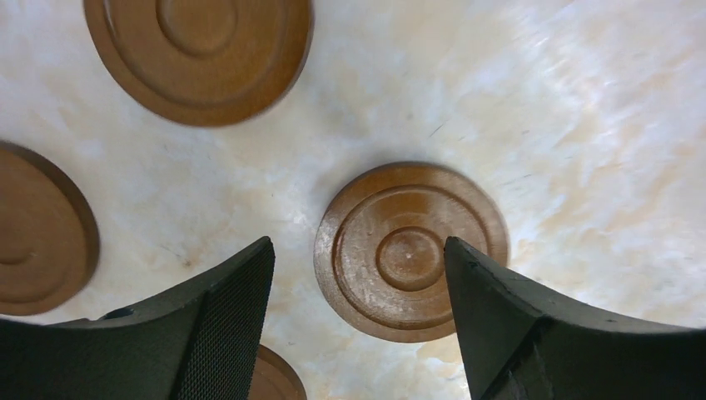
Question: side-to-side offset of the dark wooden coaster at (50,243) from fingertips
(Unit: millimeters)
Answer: left: 184

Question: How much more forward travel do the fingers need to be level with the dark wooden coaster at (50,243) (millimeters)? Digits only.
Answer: 35

